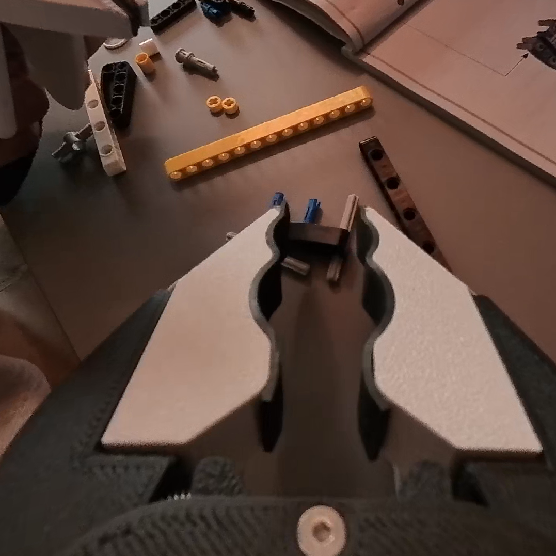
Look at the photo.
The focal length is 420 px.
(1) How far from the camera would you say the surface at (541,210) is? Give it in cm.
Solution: Estimated at 15.7 cm.
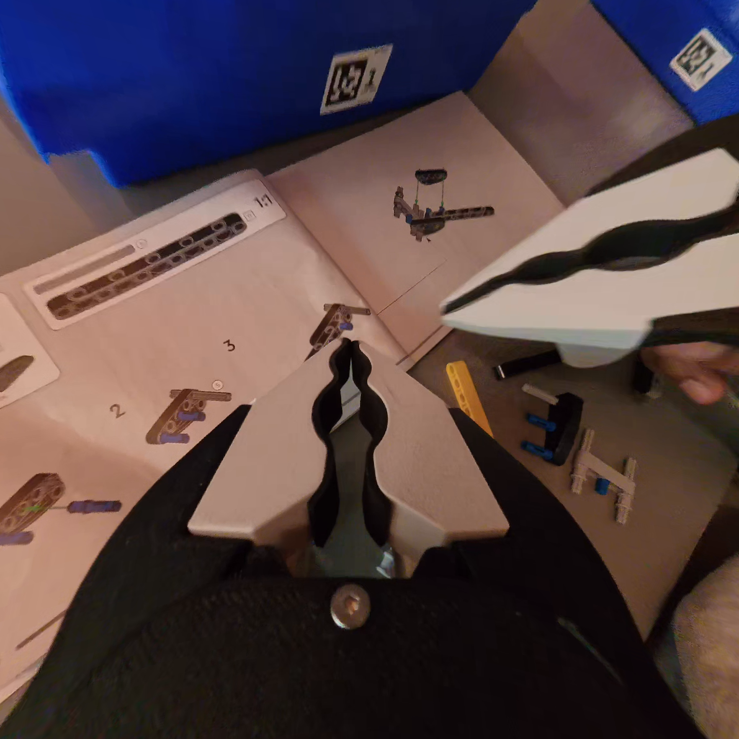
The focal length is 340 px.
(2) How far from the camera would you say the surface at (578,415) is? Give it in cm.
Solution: Estimated at 18.7 cm.
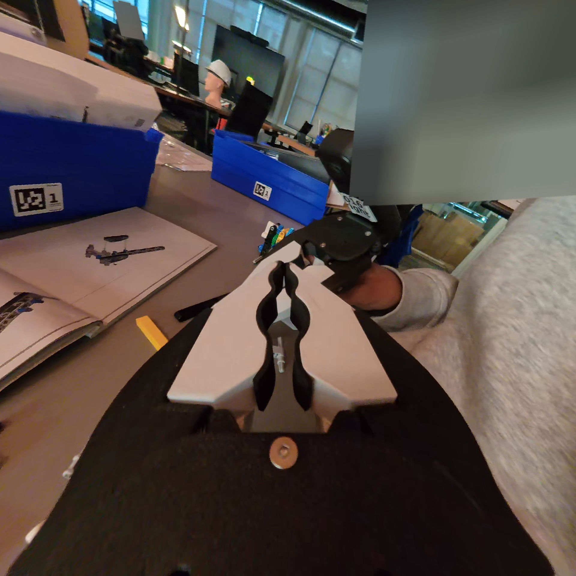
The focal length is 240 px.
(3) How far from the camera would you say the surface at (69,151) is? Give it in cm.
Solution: Estimated at 22.5 cm.
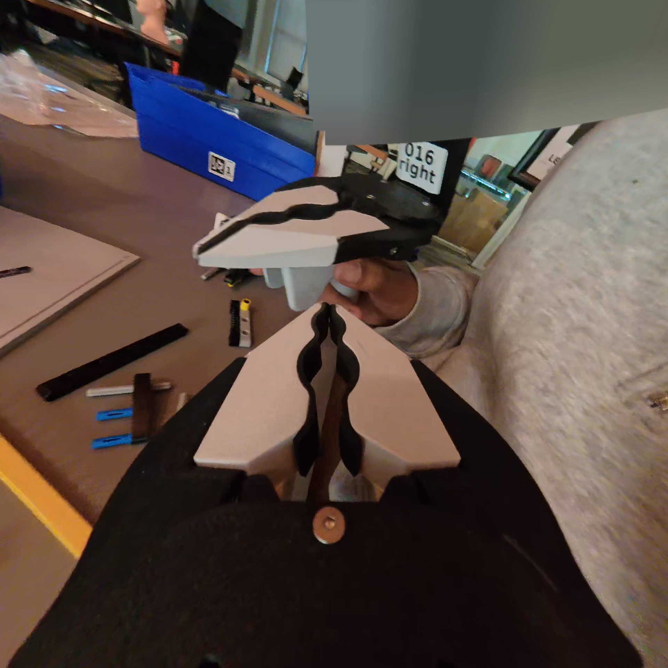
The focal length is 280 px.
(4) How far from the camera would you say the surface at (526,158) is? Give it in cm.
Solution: Estimated at 56.9 cm.
